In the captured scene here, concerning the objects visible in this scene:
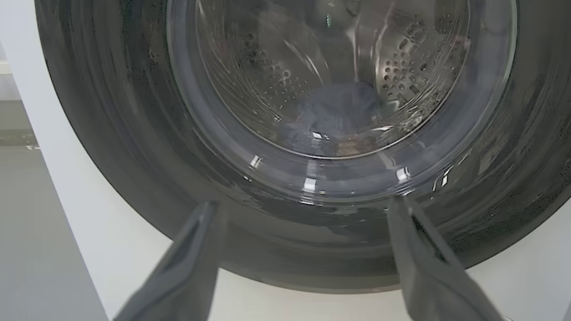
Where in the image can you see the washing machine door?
[345, 38]

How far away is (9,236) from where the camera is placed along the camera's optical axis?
85.1 centimetres

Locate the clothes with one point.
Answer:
(345, 101)

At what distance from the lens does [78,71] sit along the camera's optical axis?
0.312m

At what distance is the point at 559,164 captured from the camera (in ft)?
1.056

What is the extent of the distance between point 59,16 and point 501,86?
1.114ft

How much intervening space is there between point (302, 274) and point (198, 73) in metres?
0.217

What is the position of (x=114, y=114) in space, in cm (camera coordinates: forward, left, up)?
(35.1, 14.3, 3.8)

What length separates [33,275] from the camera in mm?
769

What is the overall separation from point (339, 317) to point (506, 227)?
228 millimetres

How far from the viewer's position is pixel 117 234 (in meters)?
0.448

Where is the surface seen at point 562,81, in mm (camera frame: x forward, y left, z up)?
(294, -214, 61)

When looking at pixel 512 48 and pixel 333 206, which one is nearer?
pixel 512 48

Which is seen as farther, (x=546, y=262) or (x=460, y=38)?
(x=546, y=262)

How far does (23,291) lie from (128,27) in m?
0.619

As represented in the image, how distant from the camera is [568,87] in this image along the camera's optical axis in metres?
0.295

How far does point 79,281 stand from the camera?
0.740 meters

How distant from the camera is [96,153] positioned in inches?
14.24

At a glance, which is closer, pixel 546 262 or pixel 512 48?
pixel 512 48
